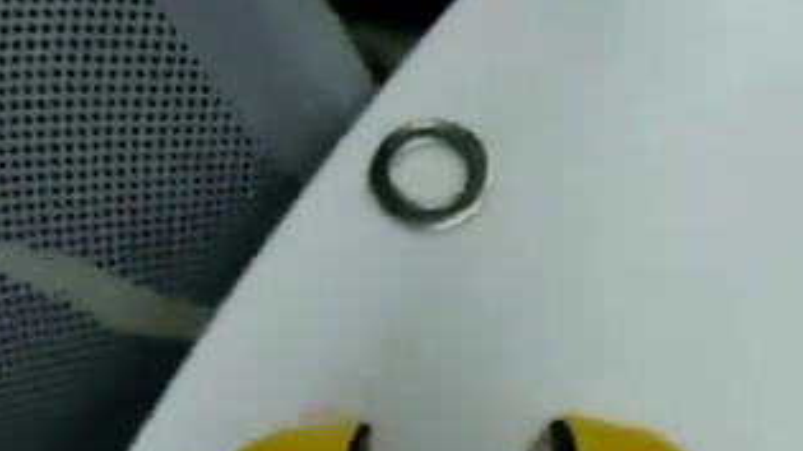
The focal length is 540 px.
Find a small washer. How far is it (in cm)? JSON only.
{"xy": [452, 136], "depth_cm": 16.5}
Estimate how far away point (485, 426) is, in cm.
12.5
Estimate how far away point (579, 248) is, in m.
0.148
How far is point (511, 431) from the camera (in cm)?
12.4
